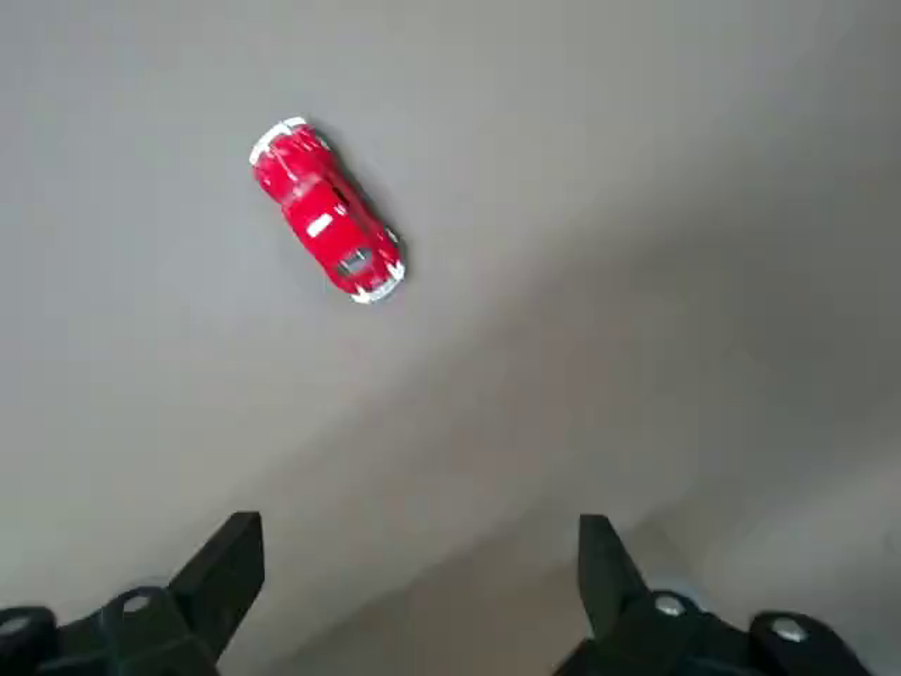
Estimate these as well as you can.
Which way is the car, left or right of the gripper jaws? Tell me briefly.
Left, that's it.
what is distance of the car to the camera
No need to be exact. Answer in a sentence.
The car sits about 31 cm away.
